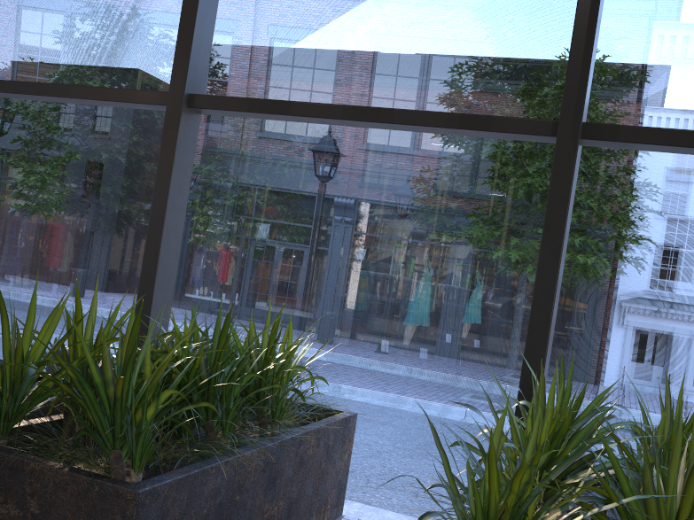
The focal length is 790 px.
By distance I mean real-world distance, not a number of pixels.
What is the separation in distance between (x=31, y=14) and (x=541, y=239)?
11.3 feet

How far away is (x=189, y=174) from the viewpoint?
4383mm

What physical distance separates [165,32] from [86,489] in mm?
3108

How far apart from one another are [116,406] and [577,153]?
2.33 m

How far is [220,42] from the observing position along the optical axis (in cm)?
440

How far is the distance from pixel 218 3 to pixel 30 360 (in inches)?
107

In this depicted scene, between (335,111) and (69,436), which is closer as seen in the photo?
(69,436)

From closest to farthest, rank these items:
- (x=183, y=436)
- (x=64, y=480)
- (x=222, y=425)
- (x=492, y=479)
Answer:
(x=492, y=479)
(x=64, y=480)
(x=183, y=436)
(x=222, y=425)

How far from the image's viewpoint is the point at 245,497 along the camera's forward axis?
8.89ft

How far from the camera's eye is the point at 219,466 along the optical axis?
97.9 inches

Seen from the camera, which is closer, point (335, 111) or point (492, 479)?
point (492, 479)

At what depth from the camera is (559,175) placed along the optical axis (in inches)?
140

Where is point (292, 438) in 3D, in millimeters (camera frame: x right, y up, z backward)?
(-213, -693, -3034)

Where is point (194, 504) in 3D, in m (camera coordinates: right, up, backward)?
(-0.46, -0.74, -2.37)

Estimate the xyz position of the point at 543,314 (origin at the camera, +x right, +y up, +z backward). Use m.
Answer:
(0.88, -0.25, -3.53)

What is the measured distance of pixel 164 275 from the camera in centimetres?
428

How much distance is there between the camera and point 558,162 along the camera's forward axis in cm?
355

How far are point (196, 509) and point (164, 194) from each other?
222cm

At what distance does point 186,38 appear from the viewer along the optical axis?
4.25 metres

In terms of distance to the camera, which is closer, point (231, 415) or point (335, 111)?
point (231, 415)

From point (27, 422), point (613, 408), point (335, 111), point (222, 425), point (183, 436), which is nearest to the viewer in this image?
point (27, 422)

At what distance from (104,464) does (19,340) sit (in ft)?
1.47

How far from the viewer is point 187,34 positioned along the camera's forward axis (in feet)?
13.9
